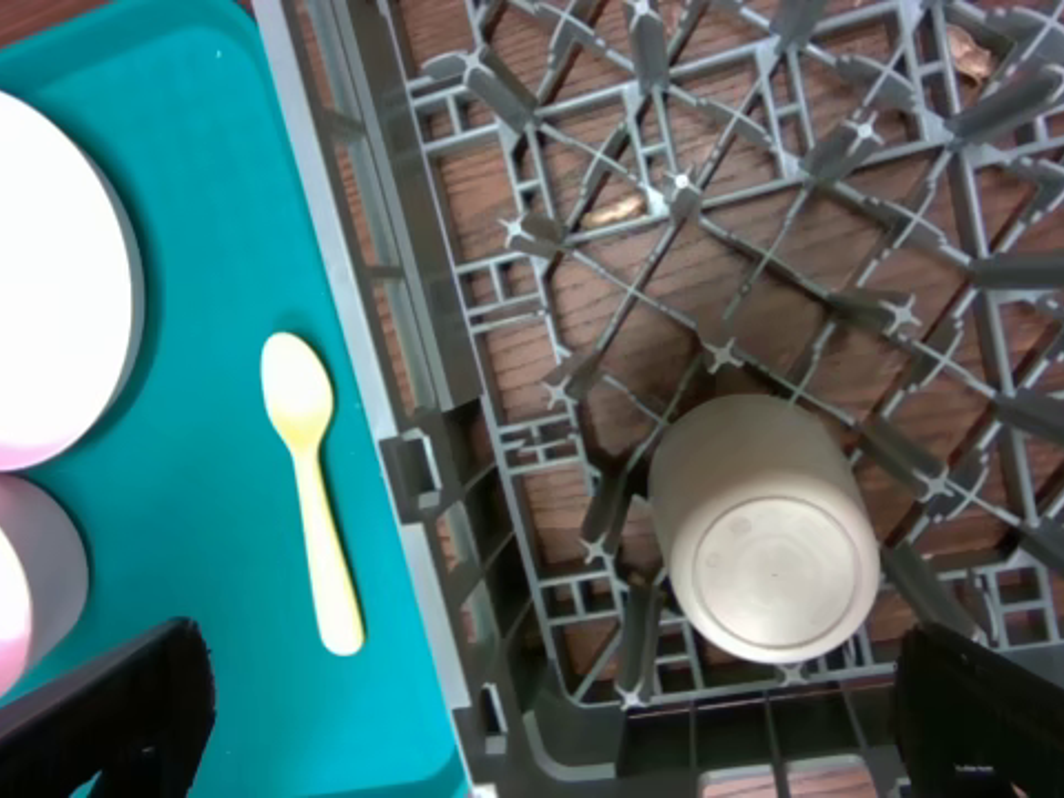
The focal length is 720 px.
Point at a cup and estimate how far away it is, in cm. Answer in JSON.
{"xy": [765, 535], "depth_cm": 19.5}
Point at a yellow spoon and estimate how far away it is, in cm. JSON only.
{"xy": [298, 391], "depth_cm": 33.2}
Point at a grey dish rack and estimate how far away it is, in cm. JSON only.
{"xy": [652, 721], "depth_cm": 30.9}
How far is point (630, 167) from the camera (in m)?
0.297
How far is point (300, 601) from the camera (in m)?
0.362
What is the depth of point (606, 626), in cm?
32.6
